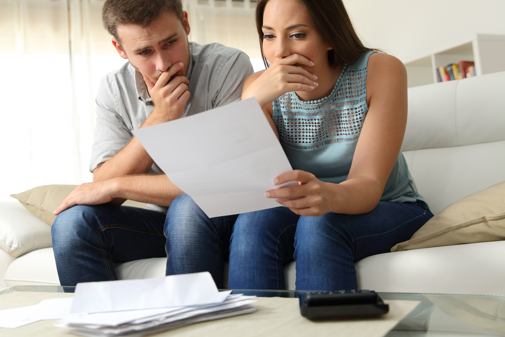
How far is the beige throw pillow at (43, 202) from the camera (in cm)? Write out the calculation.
Edges: (10, 195), (68, 195)
Physical size: about 22.5 cm
Size in the image = 68 - 10 = 58 px
Focal length: about 460 px
Depth = focal length * physical size / size in the image = 460 * 22.5 / 58 = 178.4 cm
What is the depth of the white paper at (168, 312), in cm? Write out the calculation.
Edges: (62, 323), (247, 300)
Physical size: about 23.2 cm
Size in the image = sqrt((247 - 62)^2 + (323 - 300)^2) = 186 px
Depth = focal length * physical size / size in the image = 460 * 23.2 / 186 = 57.4 cm
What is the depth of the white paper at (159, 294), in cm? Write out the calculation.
Edges: (71, 304), (229, 292)
Physical size: about 21.9 cm
Size in the image = sqrt((229 - 71)^2 + (304 - 292)^2) = 158 px
Depth = focal length * physical size / size in the image = 460 * 21.9 / 158 = 63.8 cm
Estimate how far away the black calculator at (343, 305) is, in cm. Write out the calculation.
Edges: (299, 307), (387, 304)
Physical size: about 10.9 cm
Size in the image = sqrt((387 - 299)^2 + (307 - 304)^2) = 88 px
Depth = focal length * physical size / size in the image = 460 * 10.9 / 88 = 57.0 cm
